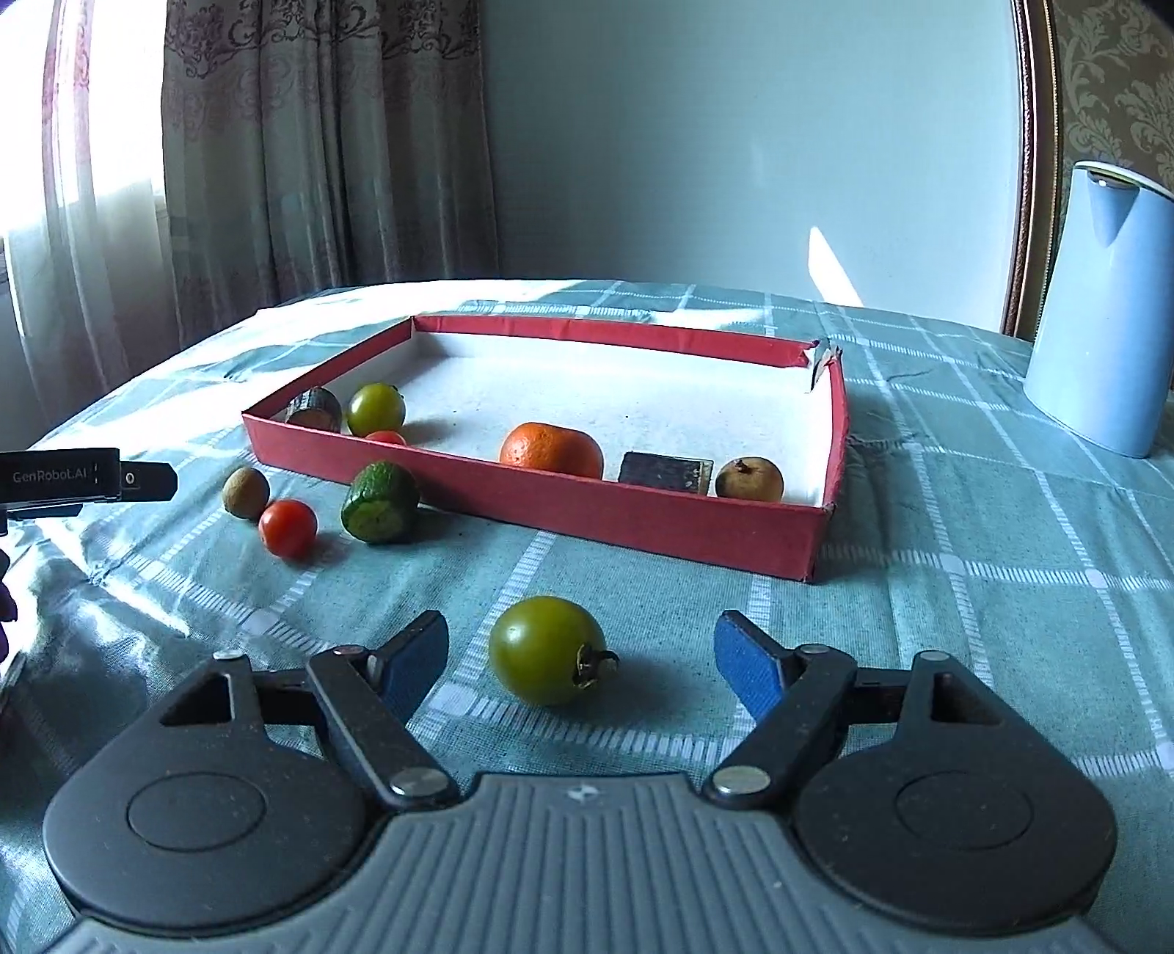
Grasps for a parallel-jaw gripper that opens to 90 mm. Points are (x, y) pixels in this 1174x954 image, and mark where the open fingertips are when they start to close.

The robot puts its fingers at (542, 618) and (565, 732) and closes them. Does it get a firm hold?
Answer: Yes

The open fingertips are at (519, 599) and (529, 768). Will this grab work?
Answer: Yes

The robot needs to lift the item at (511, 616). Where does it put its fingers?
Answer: [[437, 671], [666, 644]]

